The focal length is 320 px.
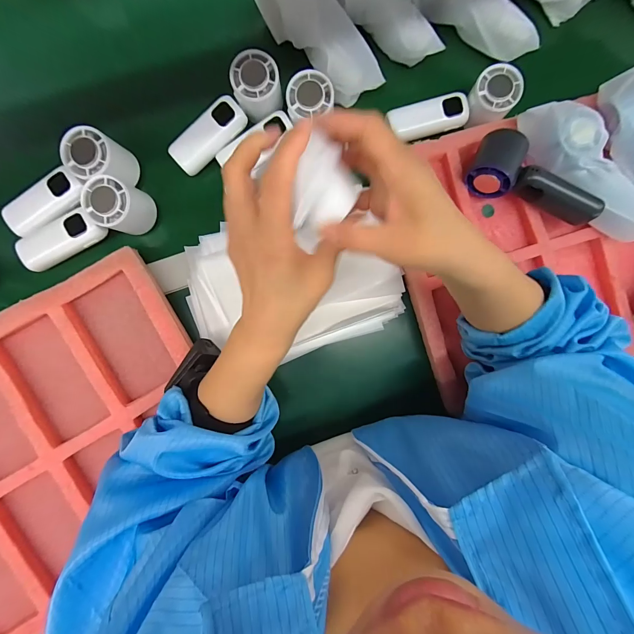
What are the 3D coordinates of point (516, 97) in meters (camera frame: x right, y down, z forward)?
(0.233, -0.256, 0.369)

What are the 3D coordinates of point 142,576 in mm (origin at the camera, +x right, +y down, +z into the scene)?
(-112, 166, 203)

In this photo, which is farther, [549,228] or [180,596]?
[549,228]

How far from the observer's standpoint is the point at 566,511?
0.547ft

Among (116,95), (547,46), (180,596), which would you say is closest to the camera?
(180,596)

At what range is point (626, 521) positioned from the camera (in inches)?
6.19

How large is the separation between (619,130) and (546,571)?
1.551 feet

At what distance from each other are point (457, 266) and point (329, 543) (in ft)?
0.704

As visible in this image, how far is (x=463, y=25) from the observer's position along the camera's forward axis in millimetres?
396

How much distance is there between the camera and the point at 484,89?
37.0 centimetres

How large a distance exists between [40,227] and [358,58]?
0.410 m

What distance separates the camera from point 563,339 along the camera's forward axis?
0.932ft

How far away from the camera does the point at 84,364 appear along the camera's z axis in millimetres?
360

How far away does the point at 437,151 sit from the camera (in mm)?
388

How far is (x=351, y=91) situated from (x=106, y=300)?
38.8cm

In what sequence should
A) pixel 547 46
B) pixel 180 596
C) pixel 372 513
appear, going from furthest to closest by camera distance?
pixel 547 46
pixel 372 513
pixel 180 596

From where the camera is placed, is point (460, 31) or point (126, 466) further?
point (460, 31)

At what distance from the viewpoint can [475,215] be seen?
15.36 inches

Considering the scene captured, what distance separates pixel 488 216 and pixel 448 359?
19.3 cm

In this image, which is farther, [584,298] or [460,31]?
[460,31]

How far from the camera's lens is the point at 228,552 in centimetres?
20.8

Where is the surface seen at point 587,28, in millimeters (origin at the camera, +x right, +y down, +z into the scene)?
(397, -424, 465)

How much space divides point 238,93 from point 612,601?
48.7 centimetres
